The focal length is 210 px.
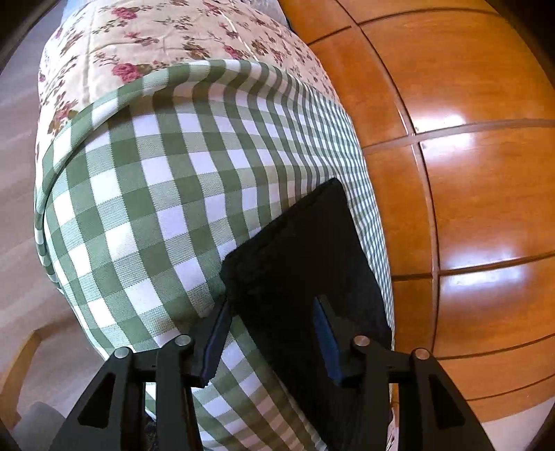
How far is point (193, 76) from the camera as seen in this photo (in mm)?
101

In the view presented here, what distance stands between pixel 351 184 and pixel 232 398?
334 mm

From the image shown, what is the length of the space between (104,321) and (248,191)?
126mm

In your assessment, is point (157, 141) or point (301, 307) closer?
point (157, 141)

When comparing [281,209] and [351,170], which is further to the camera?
[351,170]

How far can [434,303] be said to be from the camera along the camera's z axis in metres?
0.52

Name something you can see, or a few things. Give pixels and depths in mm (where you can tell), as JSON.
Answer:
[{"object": "pants", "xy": [305, 278]}, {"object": "floor", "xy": [17, 173]}, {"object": "checked cloth", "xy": [156, 208], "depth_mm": 100}, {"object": "floral bedspread", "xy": [156, 42]}]

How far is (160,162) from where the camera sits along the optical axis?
0.10 meters

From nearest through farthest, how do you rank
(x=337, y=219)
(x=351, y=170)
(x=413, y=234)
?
(x=337, y=219) < (x=351, y=170) < (x=413, y=234)

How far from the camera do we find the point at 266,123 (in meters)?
0.18

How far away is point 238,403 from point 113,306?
10.5 centimetres

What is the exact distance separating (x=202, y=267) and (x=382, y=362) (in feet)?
0.34

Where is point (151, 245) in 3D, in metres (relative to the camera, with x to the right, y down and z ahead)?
(-0.063, 0.003, 0.097)

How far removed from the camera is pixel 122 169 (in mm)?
86

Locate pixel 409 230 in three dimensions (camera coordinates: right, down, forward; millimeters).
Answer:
(378, -23, 512)

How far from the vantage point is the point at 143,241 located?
0.308 feet

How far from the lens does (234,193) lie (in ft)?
0.47

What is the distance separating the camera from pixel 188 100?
0.373 ft
